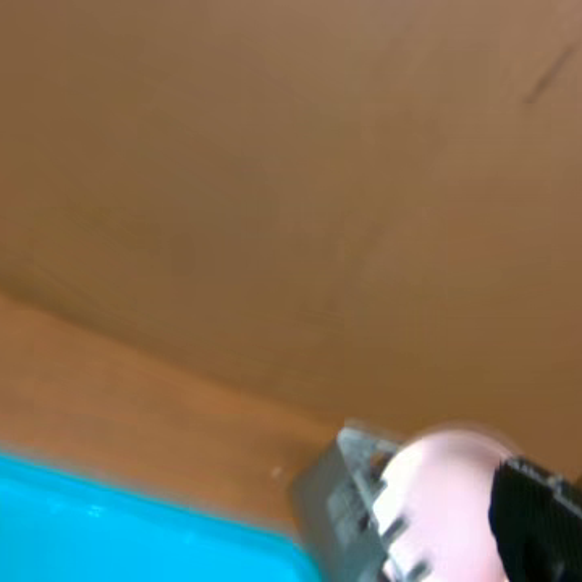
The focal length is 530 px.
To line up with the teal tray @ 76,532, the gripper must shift left.
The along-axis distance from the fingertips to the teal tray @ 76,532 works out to 24.4 centimeters.
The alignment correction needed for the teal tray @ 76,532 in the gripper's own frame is 14.4 centimeters left and 31.4 centimeters down.
